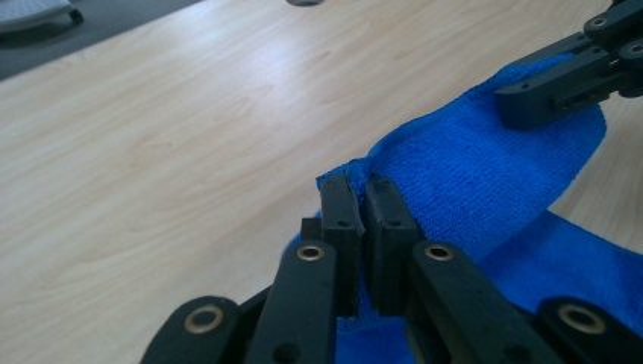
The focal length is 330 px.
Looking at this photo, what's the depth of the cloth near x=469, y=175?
120 millimeters

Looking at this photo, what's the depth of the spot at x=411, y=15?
357 millimeters

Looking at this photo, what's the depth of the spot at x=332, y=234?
80 millimeters

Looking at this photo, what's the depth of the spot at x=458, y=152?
125 millimeters

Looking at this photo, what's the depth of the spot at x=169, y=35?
346 millimeters

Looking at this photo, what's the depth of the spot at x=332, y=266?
68 millimeters

